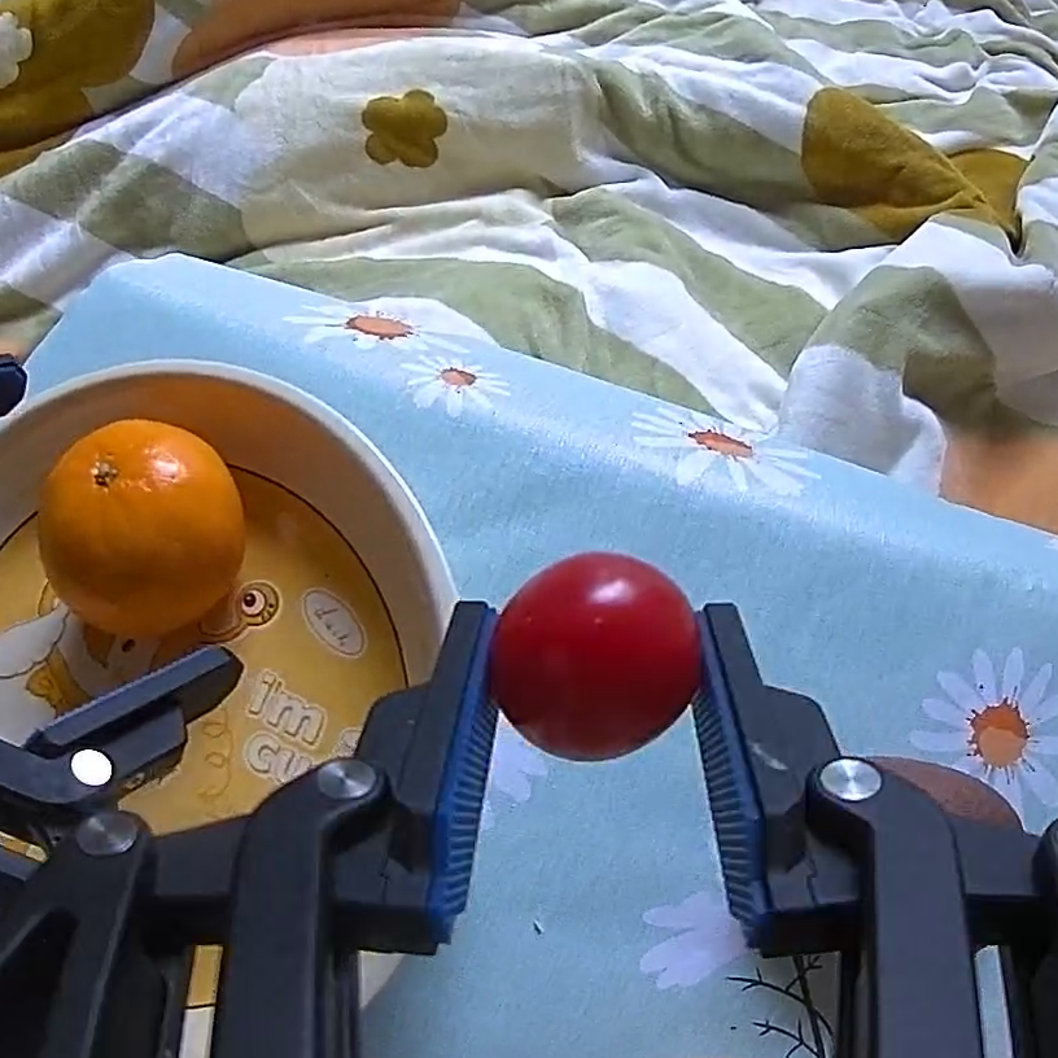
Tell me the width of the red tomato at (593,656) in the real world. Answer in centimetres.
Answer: I'd say 3.0 centimetres.
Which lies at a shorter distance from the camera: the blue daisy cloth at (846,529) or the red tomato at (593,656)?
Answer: the red tomato
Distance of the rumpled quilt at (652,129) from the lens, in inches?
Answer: It's roughly 22.1 inches from the lens.
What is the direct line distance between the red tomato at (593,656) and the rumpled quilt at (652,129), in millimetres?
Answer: Close to 527 millimetres.
